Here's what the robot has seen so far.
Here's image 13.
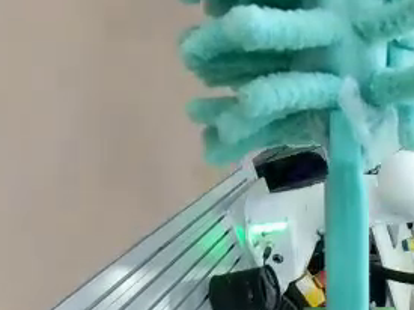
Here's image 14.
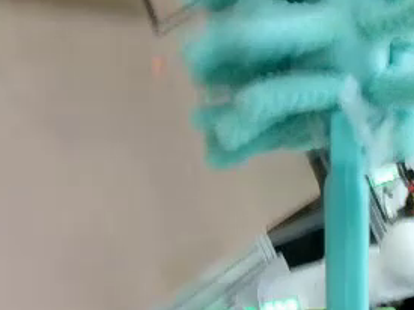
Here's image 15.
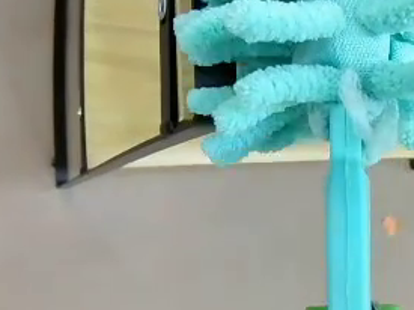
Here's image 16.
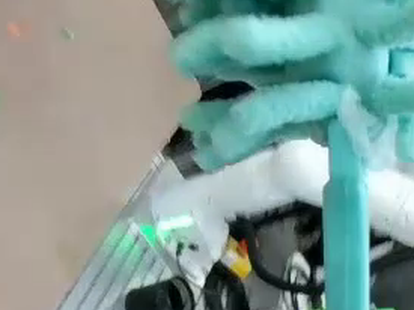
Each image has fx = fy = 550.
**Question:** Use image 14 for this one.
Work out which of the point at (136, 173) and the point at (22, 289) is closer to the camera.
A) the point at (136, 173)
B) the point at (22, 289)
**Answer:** B)

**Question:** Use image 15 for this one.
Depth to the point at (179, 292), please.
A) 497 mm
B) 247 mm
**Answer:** A)

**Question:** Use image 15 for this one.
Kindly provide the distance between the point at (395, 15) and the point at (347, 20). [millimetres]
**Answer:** 9 mm

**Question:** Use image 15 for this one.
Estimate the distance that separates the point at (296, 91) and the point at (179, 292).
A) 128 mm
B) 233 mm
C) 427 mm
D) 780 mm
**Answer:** C)

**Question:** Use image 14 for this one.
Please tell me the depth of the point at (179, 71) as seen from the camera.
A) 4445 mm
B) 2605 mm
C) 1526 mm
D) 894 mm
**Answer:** D)

